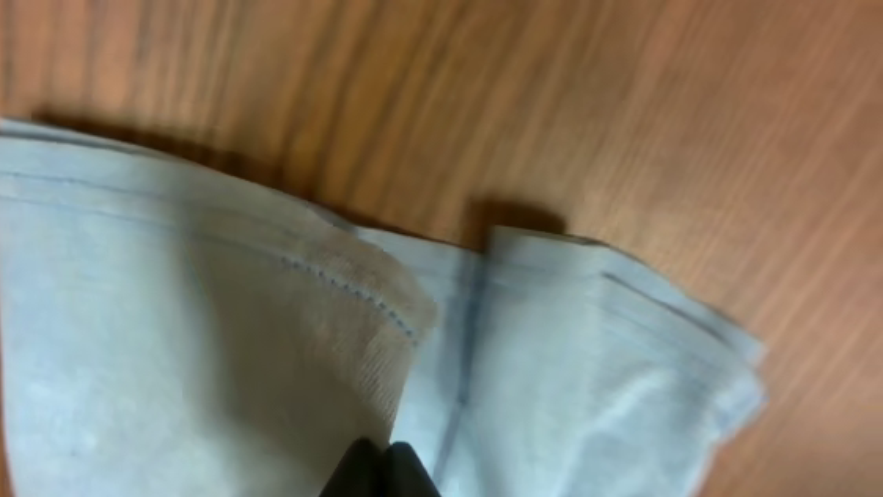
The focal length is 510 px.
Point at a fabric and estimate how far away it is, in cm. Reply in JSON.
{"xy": [238, 332], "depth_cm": 15.0}
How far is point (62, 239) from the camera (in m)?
0.140
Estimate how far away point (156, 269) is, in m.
0.143
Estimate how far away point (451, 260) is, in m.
0.154
